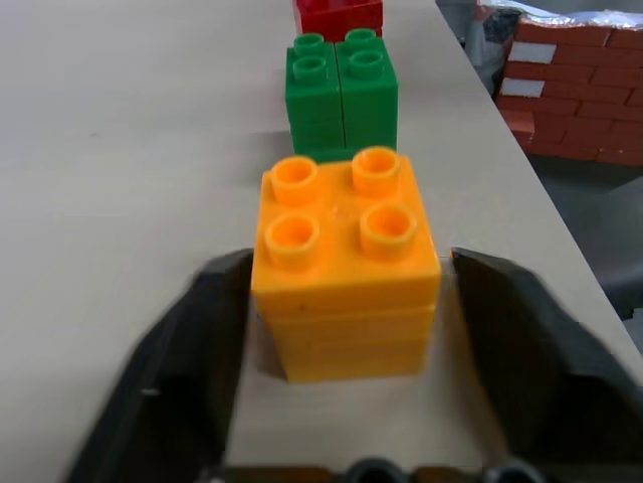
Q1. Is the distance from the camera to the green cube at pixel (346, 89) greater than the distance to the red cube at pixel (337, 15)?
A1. no

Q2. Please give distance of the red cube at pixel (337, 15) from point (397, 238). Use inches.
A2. Around 4.3in.

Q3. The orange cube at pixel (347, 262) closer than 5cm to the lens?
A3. no

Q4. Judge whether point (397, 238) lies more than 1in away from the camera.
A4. yes

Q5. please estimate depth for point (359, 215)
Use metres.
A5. About 0.079m.

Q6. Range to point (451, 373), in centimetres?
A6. I'd say 8.7cm.

